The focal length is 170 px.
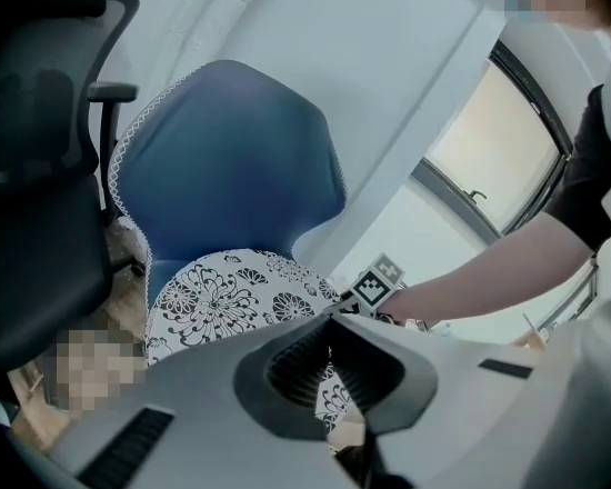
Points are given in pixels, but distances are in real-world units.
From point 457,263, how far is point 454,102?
0.879m

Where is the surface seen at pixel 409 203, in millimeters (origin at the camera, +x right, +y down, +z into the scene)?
(514, -198, 721)

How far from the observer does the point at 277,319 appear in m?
0.330

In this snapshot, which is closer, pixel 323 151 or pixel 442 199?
pixel 323 151

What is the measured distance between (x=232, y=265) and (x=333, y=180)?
303 millimetres

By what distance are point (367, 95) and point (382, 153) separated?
183 millimetres

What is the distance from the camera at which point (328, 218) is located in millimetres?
441

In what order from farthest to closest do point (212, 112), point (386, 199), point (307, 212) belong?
point (386, 199) → point (307, 212) → point (212, 112)

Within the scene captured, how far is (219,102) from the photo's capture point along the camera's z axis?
0.199 meters

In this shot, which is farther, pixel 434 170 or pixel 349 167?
pixel 434 170

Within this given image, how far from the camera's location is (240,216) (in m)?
0.334

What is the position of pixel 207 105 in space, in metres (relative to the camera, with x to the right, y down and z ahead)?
(-0.158, -0.207, 0.191)

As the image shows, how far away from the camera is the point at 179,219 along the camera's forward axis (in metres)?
0.261

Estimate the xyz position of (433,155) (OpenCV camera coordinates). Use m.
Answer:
(0.607, -0.424, 0.595)

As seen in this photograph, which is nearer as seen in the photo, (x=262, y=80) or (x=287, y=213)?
(x=262, y=80)

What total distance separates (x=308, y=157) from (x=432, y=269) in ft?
3.151

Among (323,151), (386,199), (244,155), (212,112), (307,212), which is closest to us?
(212,112)

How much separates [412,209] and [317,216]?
1.975 ft

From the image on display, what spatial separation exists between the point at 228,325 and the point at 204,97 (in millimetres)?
371

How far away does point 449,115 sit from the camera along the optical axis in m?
0.280

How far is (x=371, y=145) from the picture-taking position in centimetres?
41.6

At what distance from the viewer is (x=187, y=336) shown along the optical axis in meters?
0.227

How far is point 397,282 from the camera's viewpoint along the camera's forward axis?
28.0cm
